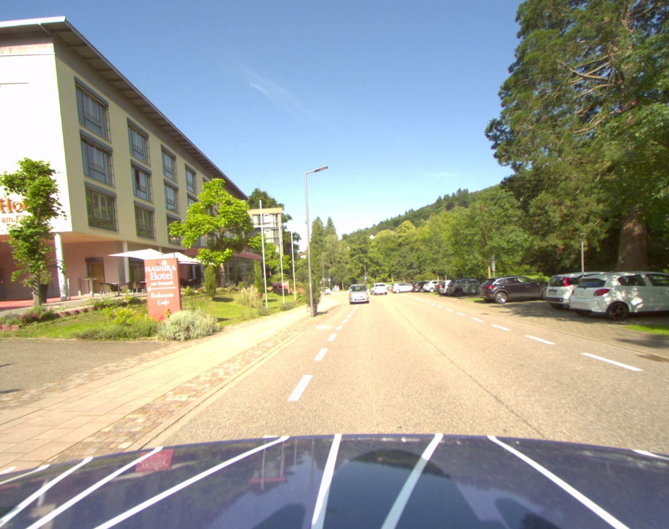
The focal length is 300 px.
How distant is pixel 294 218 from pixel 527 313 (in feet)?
215

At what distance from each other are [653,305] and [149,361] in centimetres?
1426

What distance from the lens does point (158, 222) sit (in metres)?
24.6

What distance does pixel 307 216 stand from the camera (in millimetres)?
15035

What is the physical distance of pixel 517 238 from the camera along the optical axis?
60.3 feet

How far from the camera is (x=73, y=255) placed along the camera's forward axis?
20324 mm

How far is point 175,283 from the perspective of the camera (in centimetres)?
1021

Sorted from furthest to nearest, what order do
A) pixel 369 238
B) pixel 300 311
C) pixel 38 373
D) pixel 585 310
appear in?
pixel 369 238 > pixel 300 311 > pixel 585 310 > pixel 38 373

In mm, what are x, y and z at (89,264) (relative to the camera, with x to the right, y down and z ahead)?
(-16593, 45, 20487)

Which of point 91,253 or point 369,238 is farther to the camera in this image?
point 369,238

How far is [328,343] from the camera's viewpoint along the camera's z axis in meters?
8.32

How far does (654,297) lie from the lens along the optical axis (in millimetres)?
8896

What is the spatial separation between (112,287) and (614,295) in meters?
22.0

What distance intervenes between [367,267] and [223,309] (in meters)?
54.0

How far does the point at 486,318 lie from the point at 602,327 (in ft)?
13.0

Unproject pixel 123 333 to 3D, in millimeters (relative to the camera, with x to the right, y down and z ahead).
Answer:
(-6184, 2032, 8727)

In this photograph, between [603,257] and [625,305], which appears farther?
[603,257]

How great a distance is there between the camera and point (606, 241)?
1046 inches

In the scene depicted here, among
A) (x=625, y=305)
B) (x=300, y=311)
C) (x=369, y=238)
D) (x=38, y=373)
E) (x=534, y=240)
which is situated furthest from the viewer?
(x=369, y=238)

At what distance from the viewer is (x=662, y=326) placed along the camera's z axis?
837 centimetres

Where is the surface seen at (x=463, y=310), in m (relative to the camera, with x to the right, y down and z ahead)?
(6.90, 2.49, 15.75)

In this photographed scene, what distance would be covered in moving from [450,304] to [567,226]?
11.1 metres
